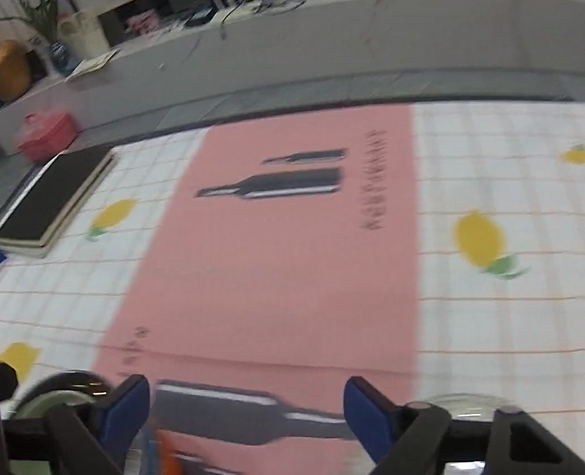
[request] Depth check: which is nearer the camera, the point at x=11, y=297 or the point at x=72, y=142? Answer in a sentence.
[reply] The point at x=11, y=297 is closer.
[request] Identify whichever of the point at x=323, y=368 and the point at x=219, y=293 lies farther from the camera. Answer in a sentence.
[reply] I think the point at x=219, y=293.
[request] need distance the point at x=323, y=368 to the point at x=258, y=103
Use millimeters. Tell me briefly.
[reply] Just about 1396 millimetres.
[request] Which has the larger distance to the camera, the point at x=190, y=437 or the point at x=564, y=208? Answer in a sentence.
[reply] It's the point at x=564, y=208.
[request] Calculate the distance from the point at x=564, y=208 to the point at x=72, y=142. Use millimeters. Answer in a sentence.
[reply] It comes to 2130 millimetres.
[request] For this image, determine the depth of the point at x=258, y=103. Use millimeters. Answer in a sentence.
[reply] It's roughly 1560 millimetres from the lens.
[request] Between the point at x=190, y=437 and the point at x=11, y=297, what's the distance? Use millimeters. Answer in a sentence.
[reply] It comes to 373 millimetres.
